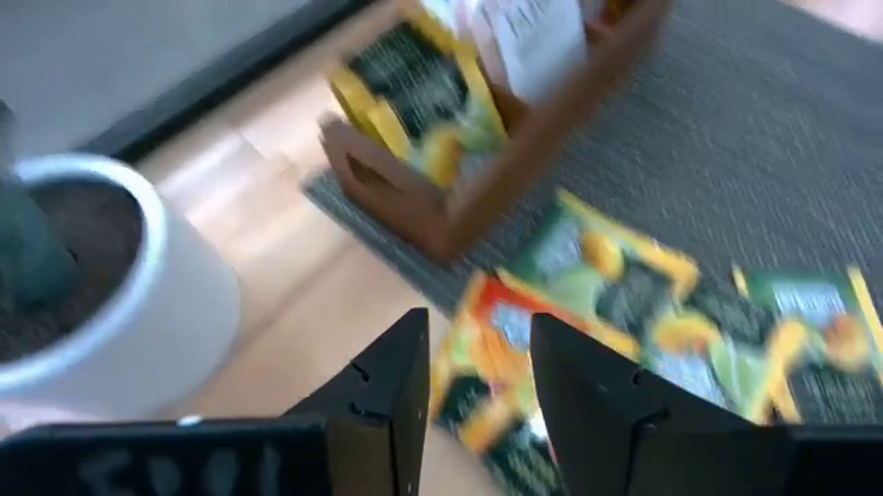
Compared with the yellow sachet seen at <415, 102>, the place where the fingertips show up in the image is lower.
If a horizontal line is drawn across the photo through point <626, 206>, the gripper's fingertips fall below it.
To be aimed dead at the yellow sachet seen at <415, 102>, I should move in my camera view up.
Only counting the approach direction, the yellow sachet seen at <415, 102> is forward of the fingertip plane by 114 mm.
